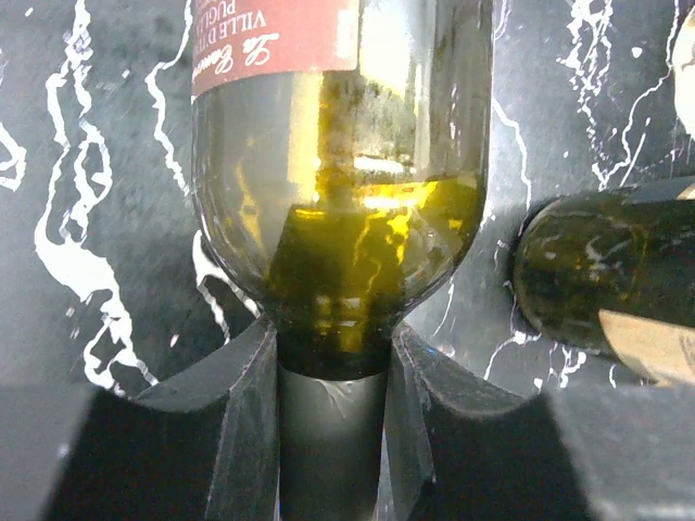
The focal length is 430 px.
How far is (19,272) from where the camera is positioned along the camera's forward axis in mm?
153

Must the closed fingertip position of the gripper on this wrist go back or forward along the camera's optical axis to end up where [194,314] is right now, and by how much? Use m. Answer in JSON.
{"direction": "forward", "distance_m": 0.018}

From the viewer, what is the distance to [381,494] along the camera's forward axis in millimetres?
191

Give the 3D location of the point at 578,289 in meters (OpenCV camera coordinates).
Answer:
(0.088, 0.009, 0.156)

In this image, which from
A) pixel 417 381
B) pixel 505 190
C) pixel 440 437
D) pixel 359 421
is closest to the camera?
pixel 440 437

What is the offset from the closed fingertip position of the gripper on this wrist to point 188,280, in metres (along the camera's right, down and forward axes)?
(-0.057, -0.012, 0.017)

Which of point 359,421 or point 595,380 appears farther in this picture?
point 595,380

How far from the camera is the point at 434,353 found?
9.9 centimetres

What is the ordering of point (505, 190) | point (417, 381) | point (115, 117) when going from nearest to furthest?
point (417, 381) < point (115, 117) < point (505, 190)

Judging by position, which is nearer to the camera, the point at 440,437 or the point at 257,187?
the point at 440,437

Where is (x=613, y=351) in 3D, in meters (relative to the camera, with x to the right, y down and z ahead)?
(0.099, 0.032, 0.153)

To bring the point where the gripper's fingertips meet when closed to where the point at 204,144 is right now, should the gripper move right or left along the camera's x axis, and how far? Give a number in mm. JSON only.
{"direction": "left", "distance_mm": 28}

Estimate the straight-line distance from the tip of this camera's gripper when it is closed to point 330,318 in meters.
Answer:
0.054

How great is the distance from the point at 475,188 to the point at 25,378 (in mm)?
170

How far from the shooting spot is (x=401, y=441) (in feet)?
0.313

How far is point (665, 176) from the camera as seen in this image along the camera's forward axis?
0.214 metres

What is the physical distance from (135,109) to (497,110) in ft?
0.498

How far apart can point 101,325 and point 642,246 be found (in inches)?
7.52

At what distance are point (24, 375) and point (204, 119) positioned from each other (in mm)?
130

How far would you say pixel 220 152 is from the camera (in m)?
0.089

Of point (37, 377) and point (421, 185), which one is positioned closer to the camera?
point (421, 185)

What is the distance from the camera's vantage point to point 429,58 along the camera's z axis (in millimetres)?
83

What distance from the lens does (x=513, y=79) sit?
19.1 centimetres

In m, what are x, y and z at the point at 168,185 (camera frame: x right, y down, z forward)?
(-0.065, -0.030, 0.162)

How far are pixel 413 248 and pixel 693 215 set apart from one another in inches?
3.80

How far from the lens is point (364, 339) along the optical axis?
0.102 metres

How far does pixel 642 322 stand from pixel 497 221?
0.252ft
